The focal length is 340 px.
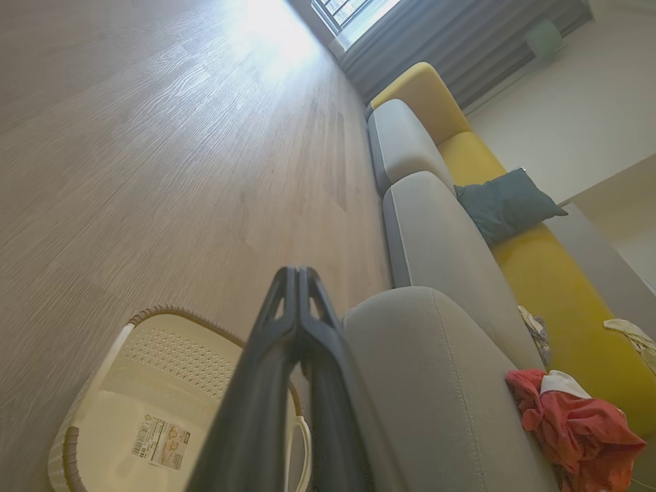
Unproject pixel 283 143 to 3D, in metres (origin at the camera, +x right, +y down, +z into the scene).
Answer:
(-0.179, -0.411, 1.326)

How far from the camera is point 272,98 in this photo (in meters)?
1.48

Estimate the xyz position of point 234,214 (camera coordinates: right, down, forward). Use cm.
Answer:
(-24.7, -8.2, 86.7)

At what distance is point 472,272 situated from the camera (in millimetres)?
1214

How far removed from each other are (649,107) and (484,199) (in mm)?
1314

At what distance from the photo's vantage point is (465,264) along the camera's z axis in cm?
124.7

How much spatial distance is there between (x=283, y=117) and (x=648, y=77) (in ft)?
8.39

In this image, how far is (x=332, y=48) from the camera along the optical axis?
3.20 m

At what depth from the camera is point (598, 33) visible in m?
2.82

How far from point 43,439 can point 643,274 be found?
2.57 metres

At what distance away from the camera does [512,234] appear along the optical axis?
1.84 metres

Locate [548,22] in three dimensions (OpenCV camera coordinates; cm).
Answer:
(190.4, -193.6, 287.1)

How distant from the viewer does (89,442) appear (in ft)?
1.31

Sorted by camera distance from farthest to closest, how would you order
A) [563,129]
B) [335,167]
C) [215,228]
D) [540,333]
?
[563,129] > [335,167] > [540,333] > [215,228]

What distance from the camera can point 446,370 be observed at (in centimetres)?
59.2

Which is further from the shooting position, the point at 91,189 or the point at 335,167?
the point at 335,167

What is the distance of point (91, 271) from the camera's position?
1.678 ft

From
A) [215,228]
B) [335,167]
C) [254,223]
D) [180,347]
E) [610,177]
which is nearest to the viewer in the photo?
[180,347]

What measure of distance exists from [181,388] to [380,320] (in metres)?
0.41

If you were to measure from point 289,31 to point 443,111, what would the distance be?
136.6 cm

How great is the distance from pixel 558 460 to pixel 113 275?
81.3 cm

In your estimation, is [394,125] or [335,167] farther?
[394,125]

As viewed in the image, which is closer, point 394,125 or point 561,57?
point 394,125
